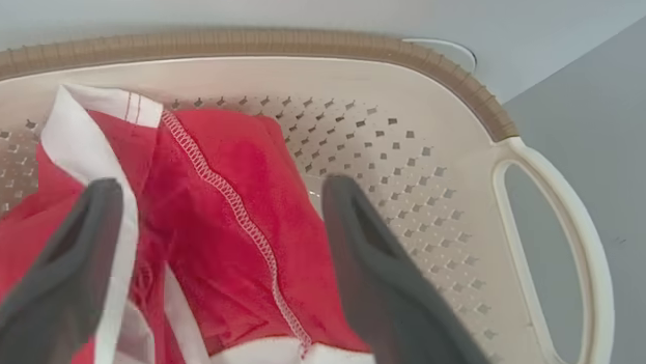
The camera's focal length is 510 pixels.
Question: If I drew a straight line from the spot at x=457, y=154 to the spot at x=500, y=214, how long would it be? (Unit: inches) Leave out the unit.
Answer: 1.4

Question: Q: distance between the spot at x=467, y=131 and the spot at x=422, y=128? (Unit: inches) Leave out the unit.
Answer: 1.0

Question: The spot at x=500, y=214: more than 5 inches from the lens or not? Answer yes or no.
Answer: yes

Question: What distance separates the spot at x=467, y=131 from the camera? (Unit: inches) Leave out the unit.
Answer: 10.5

